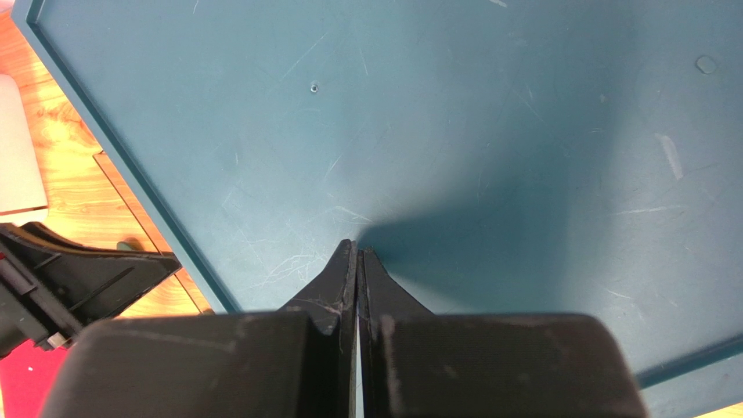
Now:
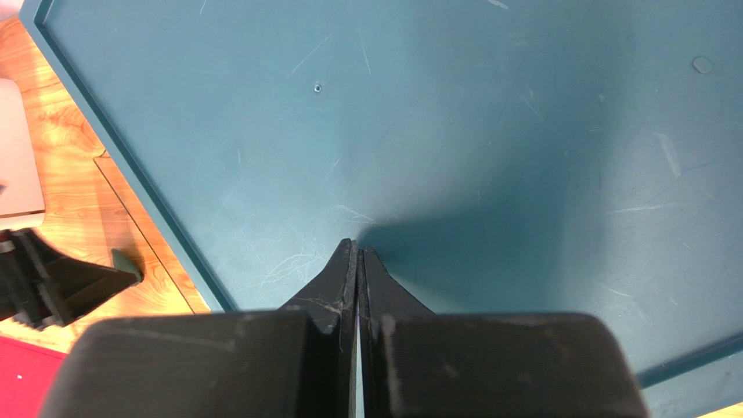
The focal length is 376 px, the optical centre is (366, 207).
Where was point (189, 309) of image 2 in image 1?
[193, 303]
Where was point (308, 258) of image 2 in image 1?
[308, 258]
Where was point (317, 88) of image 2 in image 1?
[313, 88]
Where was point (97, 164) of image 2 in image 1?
[96, 161]
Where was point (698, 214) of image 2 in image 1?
[699, 217]
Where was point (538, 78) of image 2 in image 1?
[538, 78]
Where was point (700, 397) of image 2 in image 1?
[699, 398]
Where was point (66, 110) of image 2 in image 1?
[64, 105]
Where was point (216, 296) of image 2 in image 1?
[217, 296]
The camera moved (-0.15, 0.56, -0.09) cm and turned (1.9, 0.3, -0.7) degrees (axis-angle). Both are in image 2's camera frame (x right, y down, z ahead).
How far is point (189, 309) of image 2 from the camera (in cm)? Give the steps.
Match in image 1: (193, 303)
Lens distortion: small
Corrected for the turn = (193, 303) rotated by (-1.9, -0.3, 0.7) degrees = (188, 314)
Disparity in y = 314 - 309 = 5 px, too small to triangulate
Depth ~ 43.0 cm
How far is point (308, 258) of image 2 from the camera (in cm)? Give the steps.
Match in image 1: (308, 258)
Lens distortion: small
Corrected for the turn = (308, 258) rotated by (-1.9, -0.3, 0.7) degrees = (305, 270)
Disparity in y = 270 - 258 = 12 px
Pixels from centre = 270 - 207 = 63 px
Depth = (focal length * move down - pixels from centre * move ahead) / disparity = (376 * 0.56 - 63 * (-0.09)) / 12 = (210.56 - (-5.67)) / 12 = 216.23 / 12 = 18.0 cm
